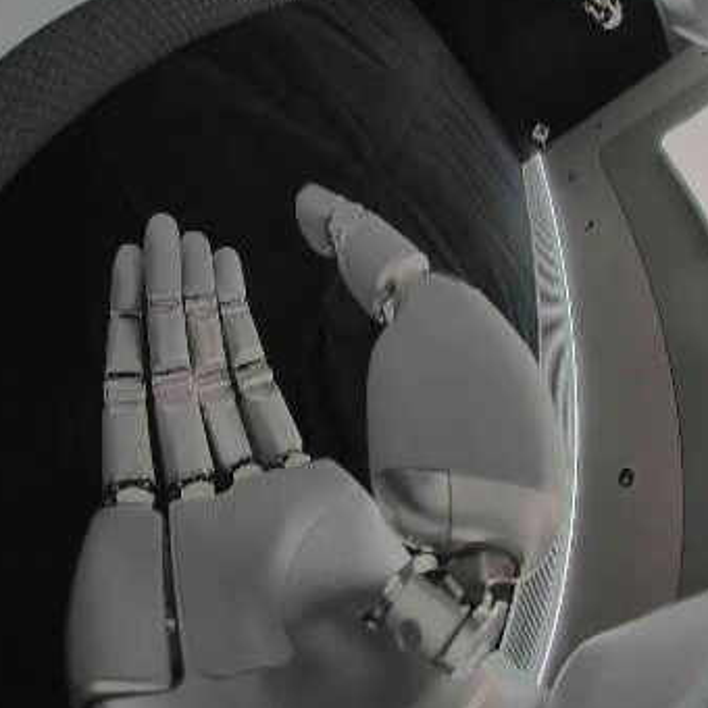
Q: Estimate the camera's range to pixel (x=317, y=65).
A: It's 864 mm away.
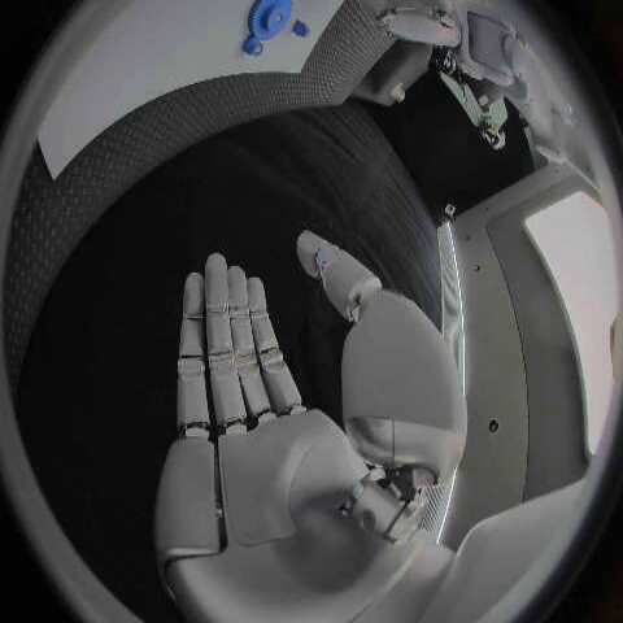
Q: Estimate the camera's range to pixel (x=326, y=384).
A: It's 654 mm away.
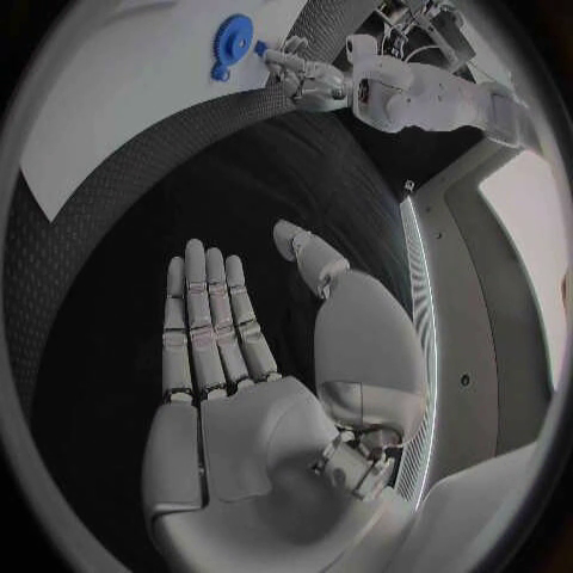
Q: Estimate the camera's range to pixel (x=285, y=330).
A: It's 645 mm away.
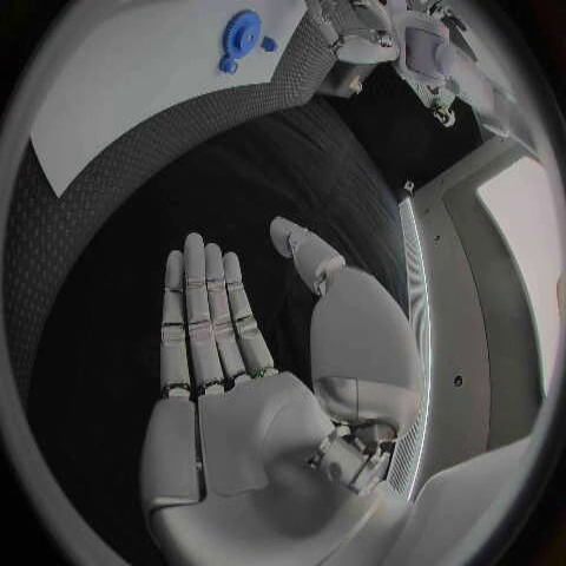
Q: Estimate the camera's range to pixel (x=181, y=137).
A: It's 182 mm away.
